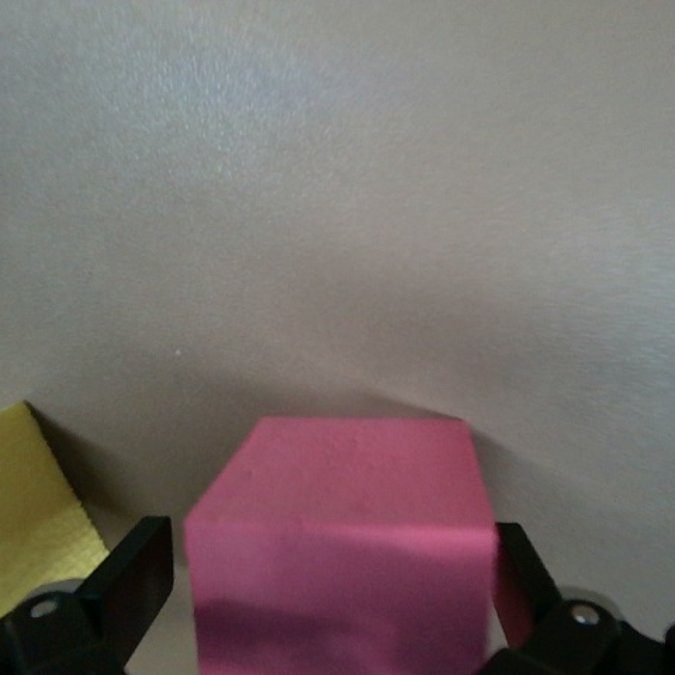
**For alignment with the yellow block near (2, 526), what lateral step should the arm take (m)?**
0.087 metres left.

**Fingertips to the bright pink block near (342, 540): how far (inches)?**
Around 2.6 inches.

